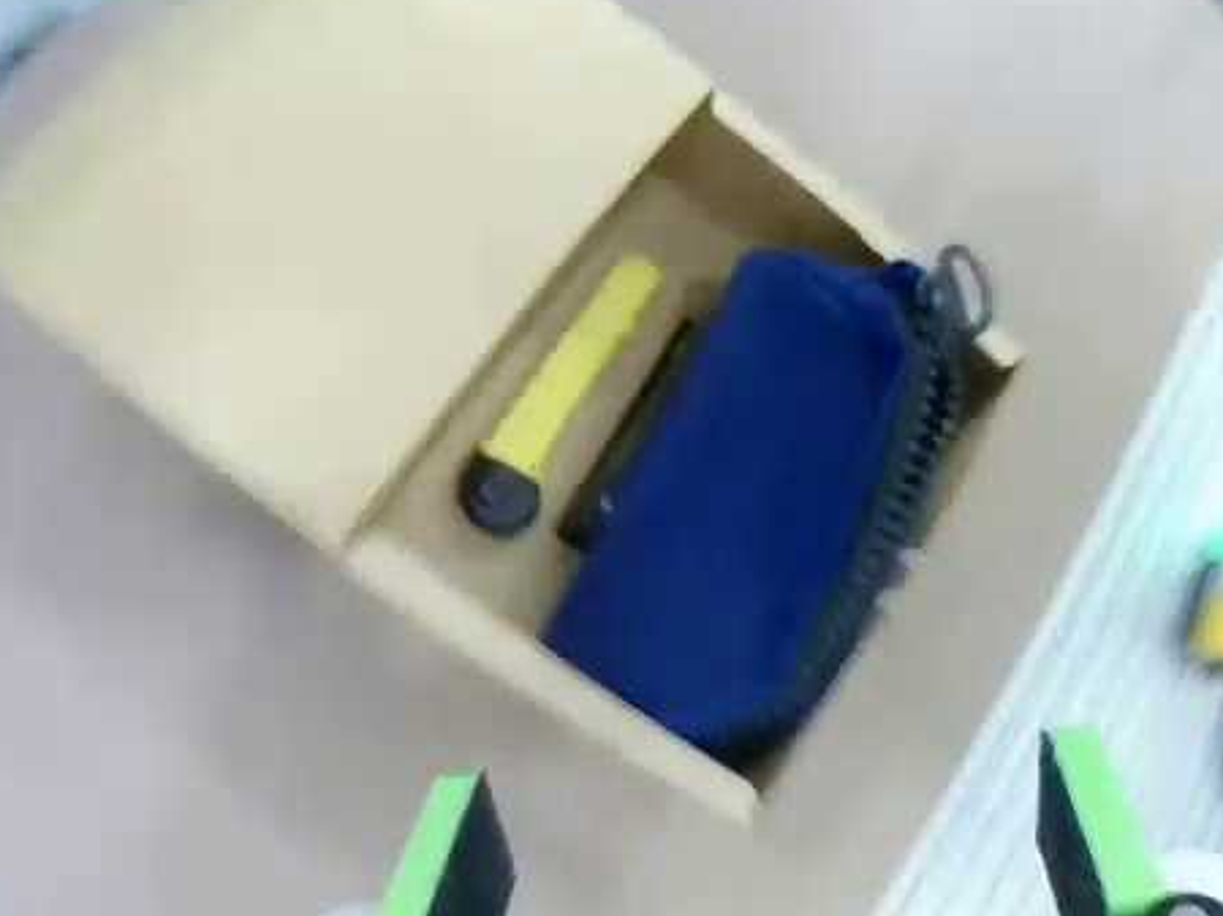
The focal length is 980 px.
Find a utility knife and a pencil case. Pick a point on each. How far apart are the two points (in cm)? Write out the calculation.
Utility knife: pixel (555, 390), depth ~ 42.1 cm
Pencil case: pixel (740, 471), depth ~ 38.3 cm
Difference across the image ~ 9.0 cm
Depth difference = 42.1 - 38.3 = 3.8 cm
Straight-line distance = sqrt(difference across the image**2 + depth difference**2) = sqrt(9.0**2 + 3.8**2) = 9.8 cm
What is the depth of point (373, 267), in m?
0.33
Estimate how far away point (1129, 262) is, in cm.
58.3
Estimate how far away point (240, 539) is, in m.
0.37
